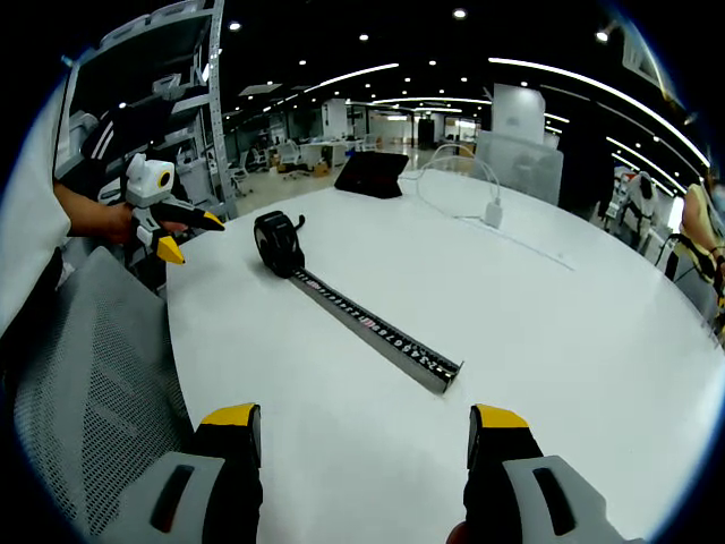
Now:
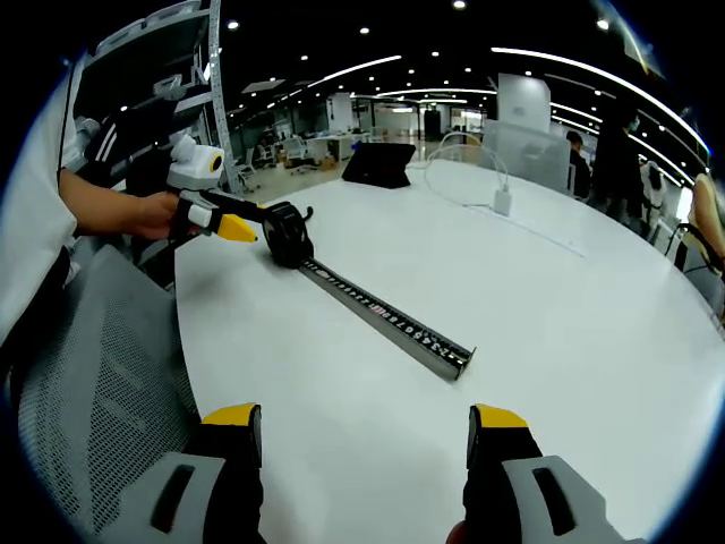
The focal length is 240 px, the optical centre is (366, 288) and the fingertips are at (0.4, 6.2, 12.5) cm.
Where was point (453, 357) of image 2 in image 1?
[441, 370]
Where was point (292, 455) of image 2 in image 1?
[286, 460]
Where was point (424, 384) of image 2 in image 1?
[412, 396]
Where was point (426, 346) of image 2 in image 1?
[415, 359]
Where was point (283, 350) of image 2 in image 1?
[274, 359]
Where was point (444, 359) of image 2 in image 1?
[432, 373]
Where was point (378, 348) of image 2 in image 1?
[368, 360]
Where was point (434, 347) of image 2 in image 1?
[422, 360]
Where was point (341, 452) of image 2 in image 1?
[333, 459]
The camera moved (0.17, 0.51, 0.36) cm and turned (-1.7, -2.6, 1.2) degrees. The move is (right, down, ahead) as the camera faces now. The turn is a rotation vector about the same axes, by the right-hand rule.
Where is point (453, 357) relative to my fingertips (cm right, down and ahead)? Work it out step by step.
In image 1: (441, 370)
Lens distortion: small
Corrected for the turn = (441, 370) rotated by (1.7, 2.6, -1.2) degrees = (454, 362)
Shift in y = 362 - 357 = 5 px, too small to triangulate
Estimated depth ≈ 18.4 cm
Right of the camera ≈ 7.2 cm
Down from the camera ≈ 5.8 cm
From the fingertips = (right, down, depth) - fingertips = (7.2, 5.8, 18.4) - (0.4, 6.2, 12.5) = (6.8, -0.4, 5.9) cm
Between the fingers? no
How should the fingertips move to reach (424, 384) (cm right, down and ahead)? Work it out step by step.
In image 1: (412, 396)
Lens distortion: small
Corrected for the turn = (412, 396) rotated by (1.7, 2.6, -1.2) degrees = (425, 387)
Shift in y = 387 - 384 = 3 px, too small to triangulate
Estimated depth ≈ 18.0 cm
Right of the camera ≈ 4.7 cm
Down from the camera ≈ 7.9 cm
From the fingertips = (right, down, depth) - fingertips = (4.7, 7.9, 18.0) - (0.4, 6.2, 12.5) = (4.3, 1.7, 5.5) cm
Between the fingers? no
